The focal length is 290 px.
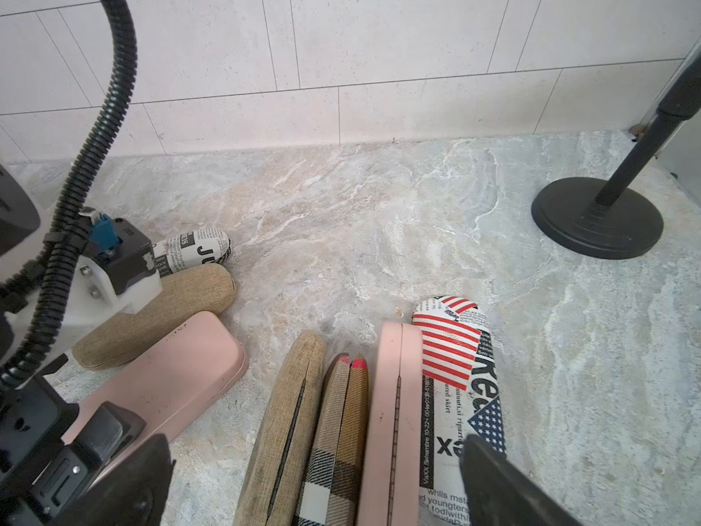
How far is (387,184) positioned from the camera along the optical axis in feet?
1.43

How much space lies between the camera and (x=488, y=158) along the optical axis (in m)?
0.47

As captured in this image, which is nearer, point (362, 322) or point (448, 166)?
point (362, 322)

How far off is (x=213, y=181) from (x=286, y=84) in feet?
0.60

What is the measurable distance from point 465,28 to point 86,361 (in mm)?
576

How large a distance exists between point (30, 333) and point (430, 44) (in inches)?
20.22

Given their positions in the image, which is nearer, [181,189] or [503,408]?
[503,408]

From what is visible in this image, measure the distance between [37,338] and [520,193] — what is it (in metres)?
0.47

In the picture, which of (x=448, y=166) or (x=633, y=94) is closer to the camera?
(x=448, y=166)

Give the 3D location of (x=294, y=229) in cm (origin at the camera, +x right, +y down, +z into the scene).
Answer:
(-7.7, -4.0, 38.5)

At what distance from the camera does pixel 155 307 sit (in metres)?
0.27

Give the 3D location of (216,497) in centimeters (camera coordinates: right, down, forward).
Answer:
(-10.4, 16.8, 20.6)

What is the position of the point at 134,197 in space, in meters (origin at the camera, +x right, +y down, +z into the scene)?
(-0.353, -0.100, 0.443)

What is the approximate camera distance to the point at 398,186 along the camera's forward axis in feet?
1.42

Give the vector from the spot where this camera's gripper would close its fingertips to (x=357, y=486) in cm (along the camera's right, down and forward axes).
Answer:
(1.6, 6.9, 8.0)

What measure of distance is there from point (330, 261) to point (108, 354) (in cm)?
24.1

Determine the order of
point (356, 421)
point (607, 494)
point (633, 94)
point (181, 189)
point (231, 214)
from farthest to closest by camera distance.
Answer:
point (633, 94) > point (181, 189) > point (231, 214) > point (607, 494) > point (356, 421)

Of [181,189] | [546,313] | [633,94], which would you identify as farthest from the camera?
[633,94]

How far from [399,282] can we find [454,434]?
0.505ft

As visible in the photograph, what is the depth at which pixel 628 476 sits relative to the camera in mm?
229

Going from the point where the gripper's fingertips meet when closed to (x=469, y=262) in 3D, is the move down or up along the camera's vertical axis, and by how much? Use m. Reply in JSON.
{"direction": "up", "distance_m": 0.055}

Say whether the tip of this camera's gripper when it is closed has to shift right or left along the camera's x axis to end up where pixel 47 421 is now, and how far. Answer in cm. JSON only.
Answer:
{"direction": "left", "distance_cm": 14.0}

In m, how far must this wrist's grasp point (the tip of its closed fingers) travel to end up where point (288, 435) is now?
0.11

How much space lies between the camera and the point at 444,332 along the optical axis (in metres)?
0.26

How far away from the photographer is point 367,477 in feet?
0.53

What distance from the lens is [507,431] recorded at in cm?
24.3

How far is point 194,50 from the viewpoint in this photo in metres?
0.43
